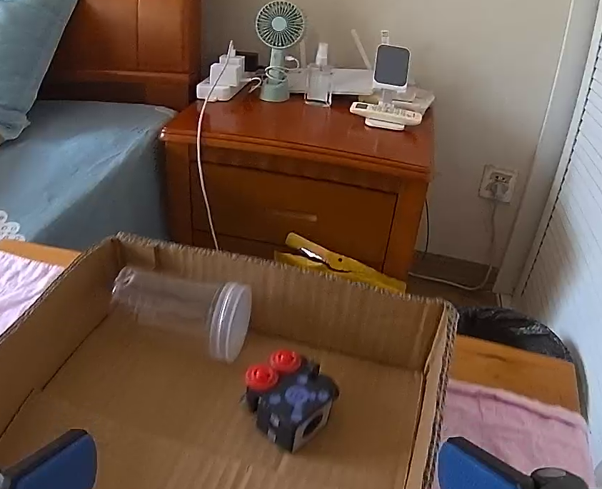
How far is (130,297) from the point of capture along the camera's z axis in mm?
348

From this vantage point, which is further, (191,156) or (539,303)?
(539,303)

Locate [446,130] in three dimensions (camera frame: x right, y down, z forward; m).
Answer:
(0.343, -0.273, 1.208)

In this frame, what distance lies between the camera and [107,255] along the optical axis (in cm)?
37.2

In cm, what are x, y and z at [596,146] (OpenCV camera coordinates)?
(58.5, -21.0, 93.2)

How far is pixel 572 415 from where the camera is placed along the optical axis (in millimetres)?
345

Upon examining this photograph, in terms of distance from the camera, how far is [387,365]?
36.6 centimetres

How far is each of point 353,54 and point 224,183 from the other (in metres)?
0.46

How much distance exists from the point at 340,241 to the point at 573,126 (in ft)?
2.01

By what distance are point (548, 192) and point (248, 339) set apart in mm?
1056

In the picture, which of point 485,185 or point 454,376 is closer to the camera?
point 454,376

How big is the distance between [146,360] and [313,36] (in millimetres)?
975

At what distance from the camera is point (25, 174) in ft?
2.59

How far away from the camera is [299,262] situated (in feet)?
3.09

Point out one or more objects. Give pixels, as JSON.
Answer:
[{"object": "clear plastic jar", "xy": [186, 309]}]

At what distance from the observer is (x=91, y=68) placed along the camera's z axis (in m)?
1.07

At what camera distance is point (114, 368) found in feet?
1.11

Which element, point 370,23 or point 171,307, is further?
point 370,23
